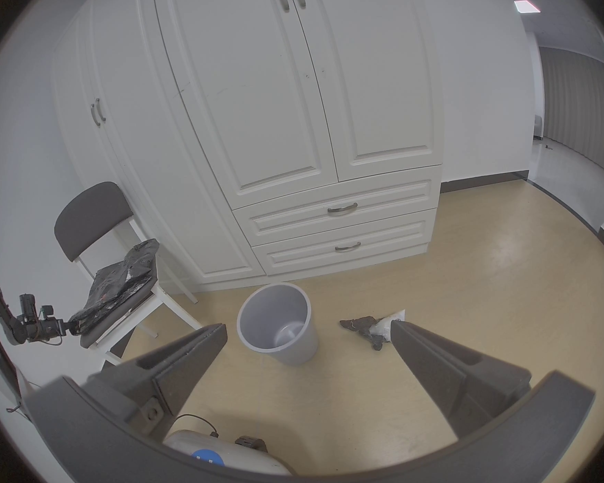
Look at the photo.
the spot at (395, 155) distance from lens (cm):
50.5
true distance the spot at (395, 155) to the spot at (404, 92) (cm):
20.1
3D distance between the spot at (395, 276) and the spot at (440, 224) (cm):
50.5
farthest of the spot at (277, 113) and the spot at (395, 276):
spot at (395, 276)
